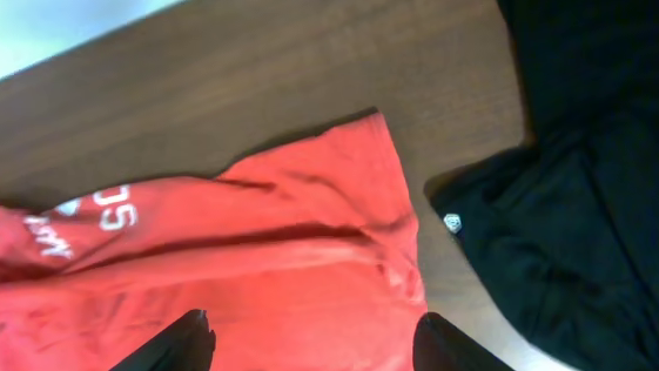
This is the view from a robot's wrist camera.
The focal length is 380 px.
1. I want to know how far the black garment at 575,182 is from the camera. Give it in millimetres.
Around 369 millimeters.
2. what is distance of the surface at 302,274 to the camera
Give it in millimetres.
I'd estimate 436 millimeters.
3. What's the distance from my viewpoint to the surface at 93,156, in millimetres?
The camera is 500 millimeters from the surface at 93,156.
4. please estimate depth for the surface at 589,90
Give it in millimetres.
Its depth is about 376 millimeters.
5. Compute the depth of the surface at 503,105 in camera coordinates. Give it in millimetres.
406 millimeters or so.
